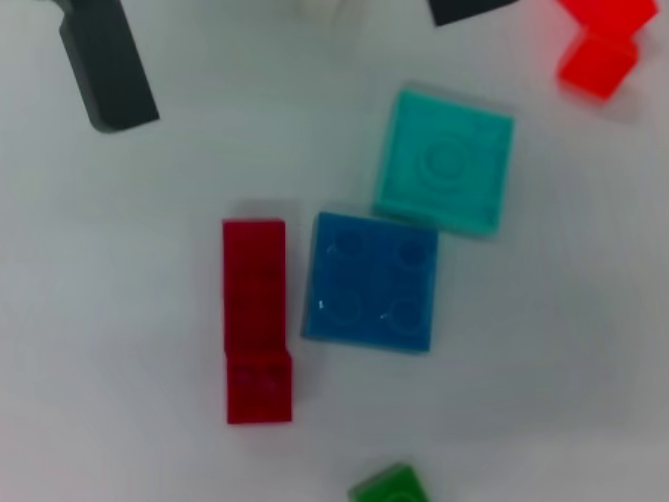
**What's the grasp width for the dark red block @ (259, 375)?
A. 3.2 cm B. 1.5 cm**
B. 1.5 cm

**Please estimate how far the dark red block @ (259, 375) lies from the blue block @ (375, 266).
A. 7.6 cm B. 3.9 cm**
B. 3.9 cm

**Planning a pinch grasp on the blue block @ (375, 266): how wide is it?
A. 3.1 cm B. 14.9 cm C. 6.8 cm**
A. 3.1 cm

